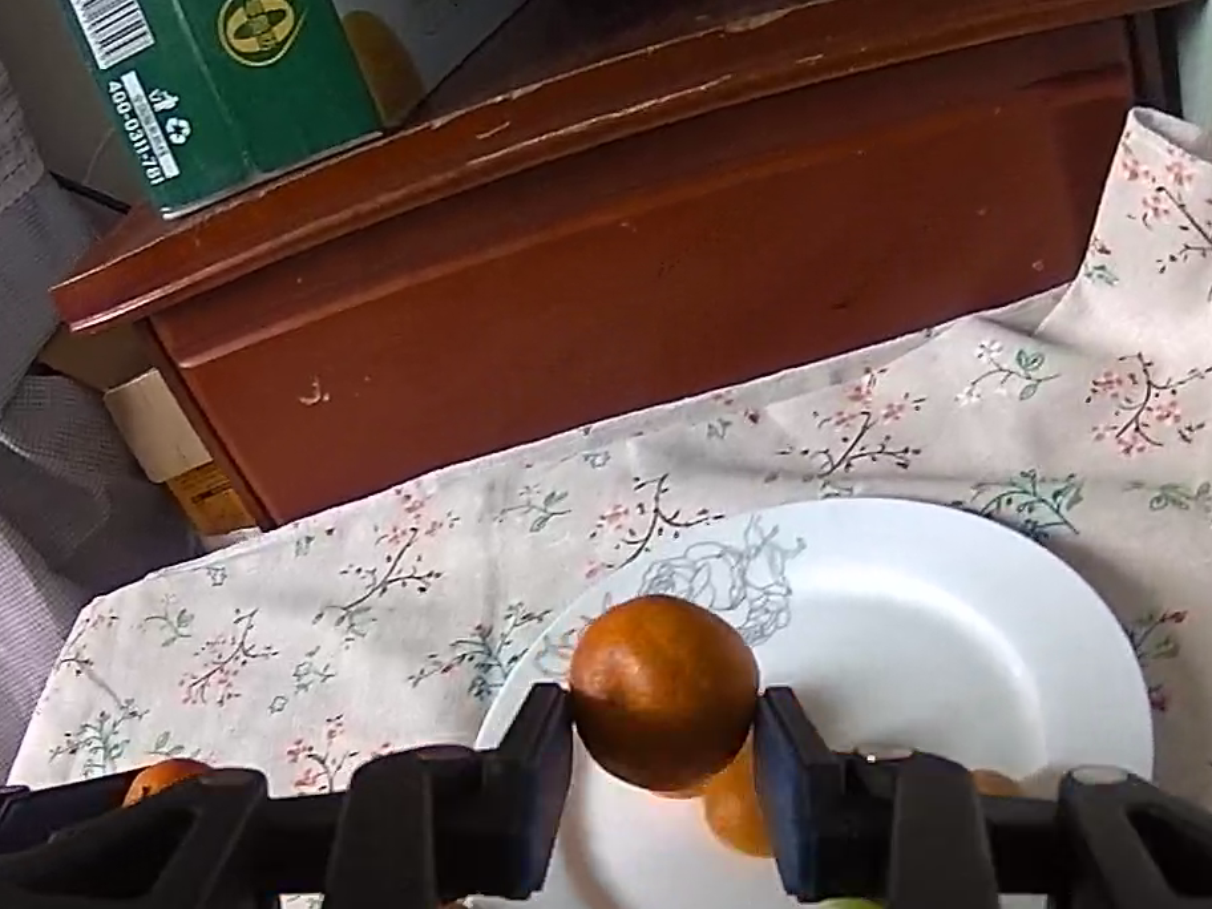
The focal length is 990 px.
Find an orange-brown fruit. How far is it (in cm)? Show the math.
Pixel: (662, 693)
Endpoints: (633, 784), (688, 602)
Size in pixels = √((688 - 633)² + (784 - 602)²) = 190 px
Physical size ≈ 2.8 cm
Depth = focal length · physical size / size in pixels = 990 · 2.8 / 190 = 14.6 cm
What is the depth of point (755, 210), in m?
0.375
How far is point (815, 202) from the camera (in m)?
0.373
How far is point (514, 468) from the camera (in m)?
0.436
